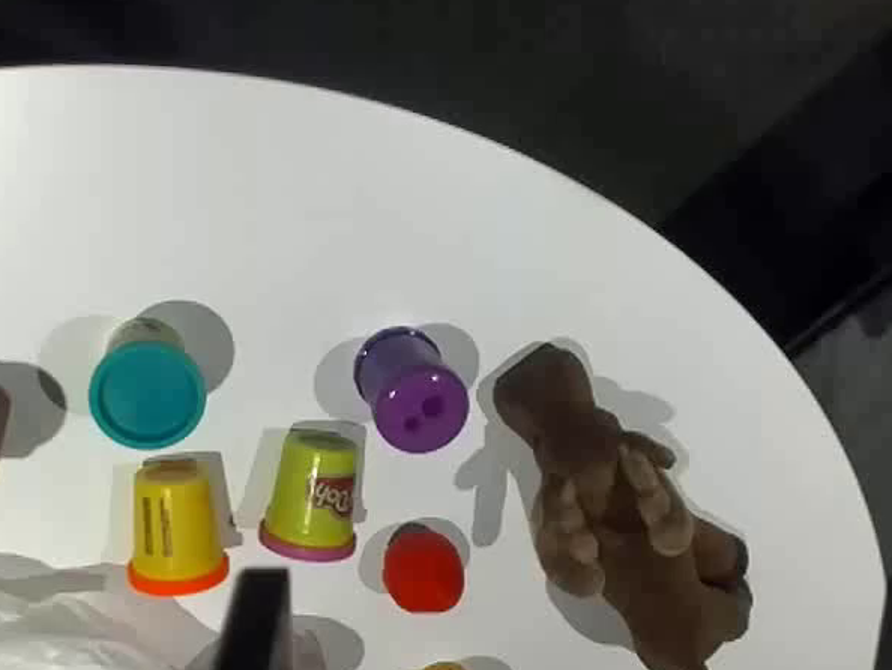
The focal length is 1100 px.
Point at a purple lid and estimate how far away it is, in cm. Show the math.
Pixel: (419, 409)
Edge pixels: (385, 439), (457, 378)
Apparent size = √((457 - 385)² + (439 - 378)²) = 94 px
Physical size ≈ 4.4 cm
Depth = focal length × physical size / apparent size = 1100 × 4.4 / 94 = 51.5 cm
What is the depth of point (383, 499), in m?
0.600
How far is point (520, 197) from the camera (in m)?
0.521
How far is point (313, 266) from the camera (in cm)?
53.0
